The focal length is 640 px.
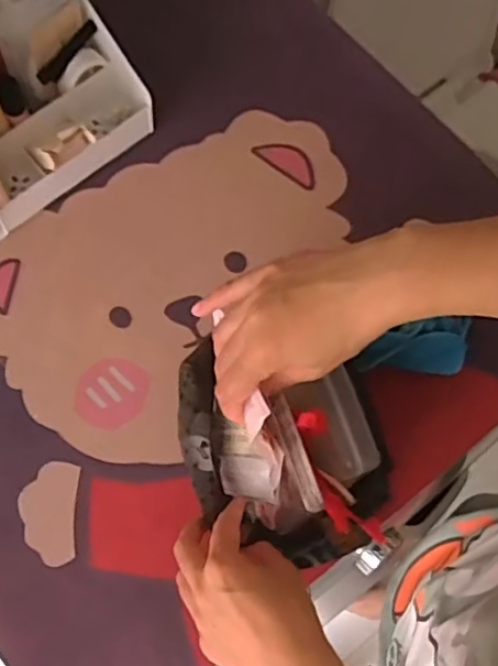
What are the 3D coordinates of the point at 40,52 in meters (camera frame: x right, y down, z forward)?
(-0.172, -0.220, 0.562)

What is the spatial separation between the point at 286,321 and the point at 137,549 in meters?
0.226

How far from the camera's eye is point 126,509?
0.482 metres

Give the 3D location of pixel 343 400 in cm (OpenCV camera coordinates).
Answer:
(6.3, 4.8, 43.3)

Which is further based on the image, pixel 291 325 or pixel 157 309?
pixel 157 309

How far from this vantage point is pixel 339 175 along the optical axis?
601 mm

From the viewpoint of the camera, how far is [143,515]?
1.578 feet

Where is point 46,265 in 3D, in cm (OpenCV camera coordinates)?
(-17.5, -5.4, 56.0)

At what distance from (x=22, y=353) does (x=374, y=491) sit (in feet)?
1.001

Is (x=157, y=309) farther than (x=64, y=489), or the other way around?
(x=157, y=309)

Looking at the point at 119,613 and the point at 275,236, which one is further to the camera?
the point at 275,236

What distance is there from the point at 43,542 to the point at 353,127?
17.27 inches

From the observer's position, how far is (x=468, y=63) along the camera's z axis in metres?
1.141

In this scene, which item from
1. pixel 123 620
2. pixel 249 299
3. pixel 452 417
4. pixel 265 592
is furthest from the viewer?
pixel 452 417

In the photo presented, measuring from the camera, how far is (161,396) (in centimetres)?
51.9

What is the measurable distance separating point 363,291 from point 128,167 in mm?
318

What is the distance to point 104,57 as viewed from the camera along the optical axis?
59.1 cm

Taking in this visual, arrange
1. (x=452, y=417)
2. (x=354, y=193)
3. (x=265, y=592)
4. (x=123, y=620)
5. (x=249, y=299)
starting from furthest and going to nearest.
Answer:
(x=354, y=193), (x=452, y=417), (x=123, y=620), (x=249, y=299), (x=265, y=592)

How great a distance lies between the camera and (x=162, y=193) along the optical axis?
593 millimetres

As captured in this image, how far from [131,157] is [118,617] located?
39.5 cm

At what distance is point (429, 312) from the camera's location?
1.179ft

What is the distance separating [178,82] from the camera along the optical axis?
617 mm

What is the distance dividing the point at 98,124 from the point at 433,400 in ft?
1.249
